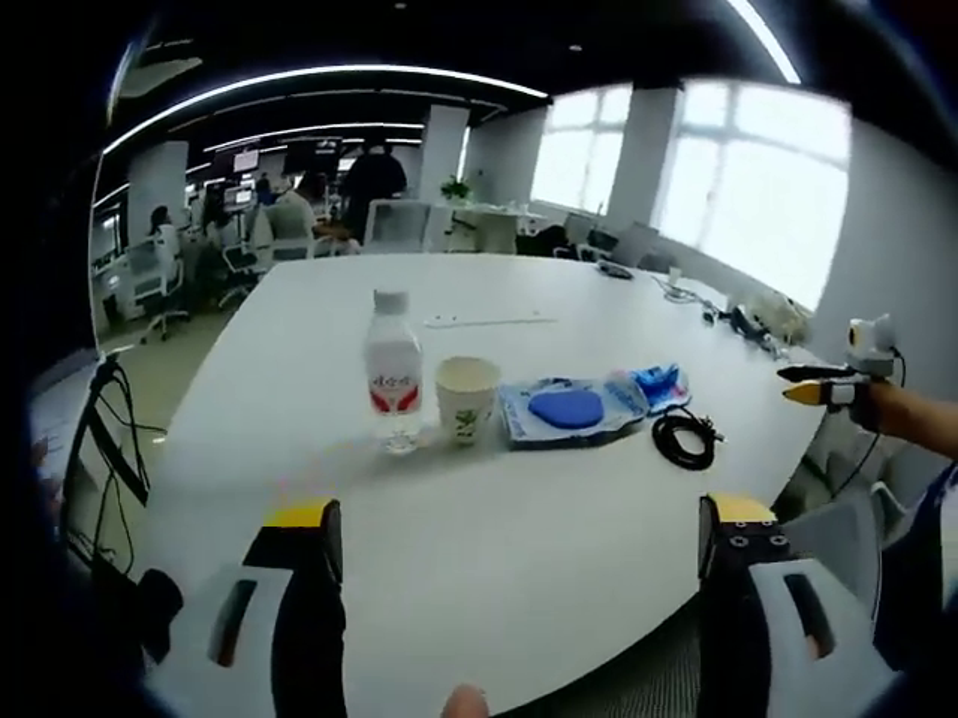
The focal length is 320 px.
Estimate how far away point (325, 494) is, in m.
0.255
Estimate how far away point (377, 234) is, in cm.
175.9
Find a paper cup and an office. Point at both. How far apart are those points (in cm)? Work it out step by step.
Paper cup: pixel (466, 401), depth ≈ 31.2 cm
Office: pixel (268, 223), depth ≈ 174.8 cm
Difference in the image plane ≈ 218.7 cm
Depth difference = 174.8 - 31.2 = 143.6 cm
Straight-line distance = sqrt(difference in the image plane^2 + depth difference^2) = sqrt(218.7^2 + 143.6^2) = 261.6 cm
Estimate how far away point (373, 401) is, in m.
0.276
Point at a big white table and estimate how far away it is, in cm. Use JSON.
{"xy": [494, 494], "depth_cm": 30.1}
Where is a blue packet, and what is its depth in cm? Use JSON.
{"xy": [654, 383], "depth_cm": 48.9}
